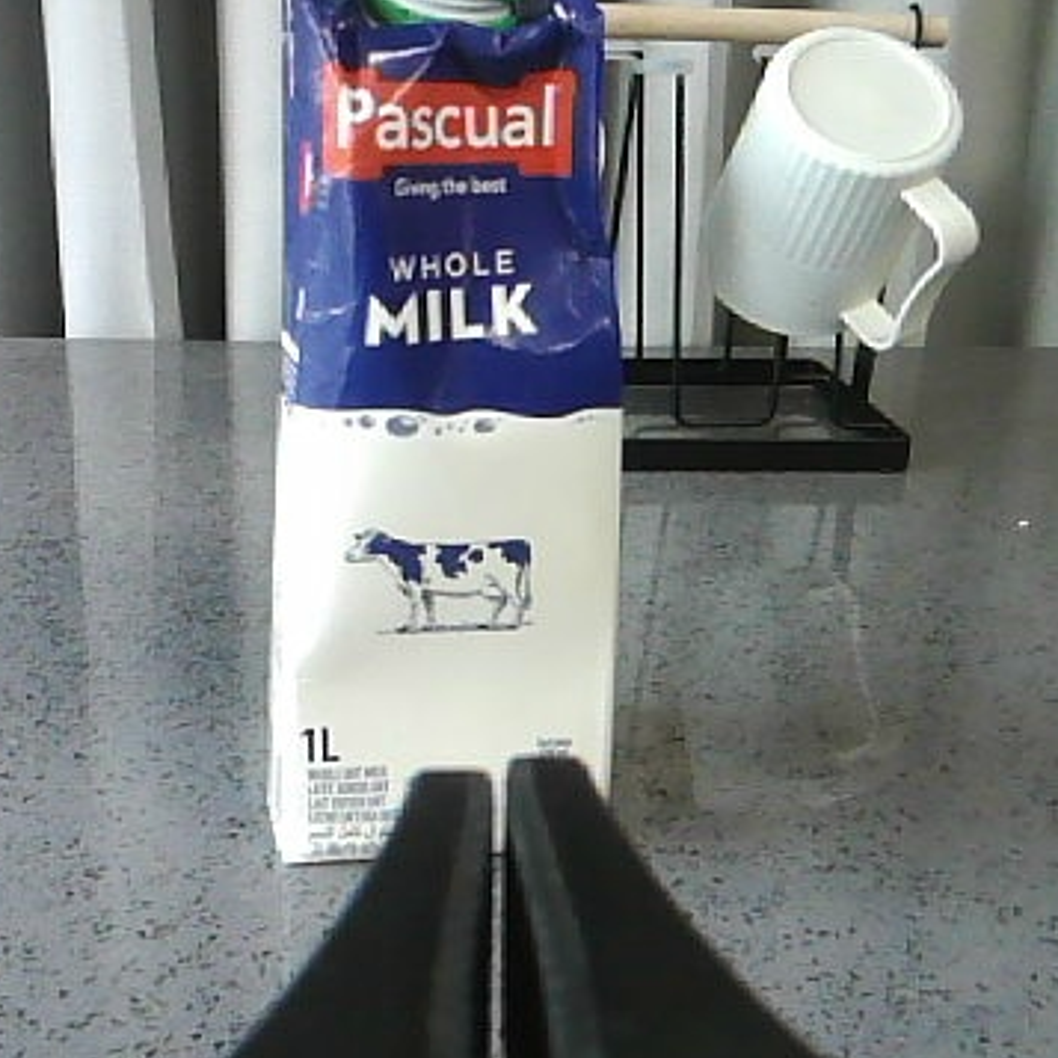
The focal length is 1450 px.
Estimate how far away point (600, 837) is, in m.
0.100
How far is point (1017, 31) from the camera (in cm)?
77.3
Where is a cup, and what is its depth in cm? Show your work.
Position in the image: (831, 182)
Endpoints: (794, 335), (917, 52)
Apparent size = √((917 − 794)² + (335 − 52)²) = 309 px
Real size ≈ 11.7 cm
Distance from the camera = focal length × real size / apparent size = 1450 × 11.7 / 309 = 54.9 cm
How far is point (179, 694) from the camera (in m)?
0.406
